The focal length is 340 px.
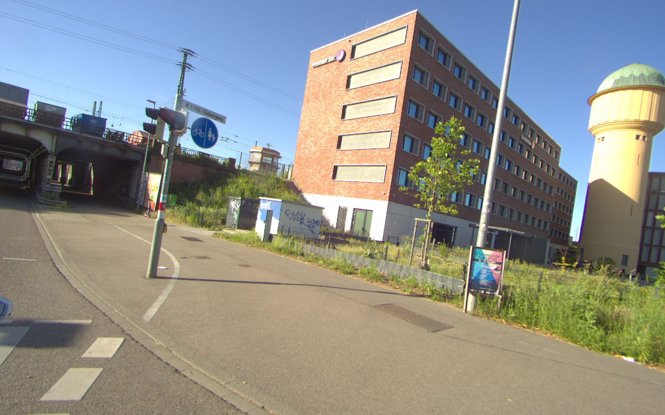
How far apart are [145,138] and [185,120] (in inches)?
1136

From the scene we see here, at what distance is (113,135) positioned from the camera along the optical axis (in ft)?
105

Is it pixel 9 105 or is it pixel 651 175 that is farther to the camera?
pixel 651 175

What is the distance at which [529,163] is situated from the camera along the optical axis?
50.9 m

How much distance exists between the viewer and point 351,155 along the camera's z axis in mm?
33262

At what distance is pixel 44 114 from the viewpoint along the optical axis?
26.0 m

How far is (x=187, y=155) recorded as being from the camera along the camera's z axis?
33.2 m

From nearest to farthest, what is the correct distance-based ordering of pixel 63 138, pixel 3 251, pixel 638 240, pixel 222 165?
pixel 3 251, pixel 63 138, pixel 222 165, pixel 638 240

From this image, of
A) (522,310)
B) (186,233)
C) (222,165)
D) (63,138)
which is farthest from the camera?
(222,165)

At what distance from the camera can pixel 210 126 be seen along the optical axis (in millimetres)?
6931

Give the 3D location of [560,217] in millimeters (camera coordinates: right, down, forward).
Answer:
(52123, 48, 78747)

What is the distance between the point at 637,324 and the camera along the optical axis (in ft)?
19.1

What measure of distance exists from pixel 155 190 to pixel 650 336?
27556mm

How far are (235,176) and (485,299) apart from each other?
31514 mm

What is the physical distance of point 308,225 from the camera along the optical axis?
18397 mm

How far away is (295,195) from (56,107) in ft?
70.8

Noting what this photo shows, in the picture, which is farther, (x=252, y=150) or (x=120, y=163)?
(x=252, y=150)

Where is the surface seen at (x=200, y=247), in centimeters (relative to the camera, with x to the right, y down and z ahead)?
(-432, 97, 1104)

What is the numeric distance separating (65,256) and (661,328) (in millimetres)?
11331

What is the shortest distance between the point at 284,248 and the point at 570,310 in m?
8.33

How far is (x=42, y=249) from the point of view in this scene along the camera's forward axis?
8156 millimetres

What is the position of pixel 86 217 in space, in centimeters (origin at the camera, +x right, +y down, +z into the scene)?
(-1278, 4, 1767)
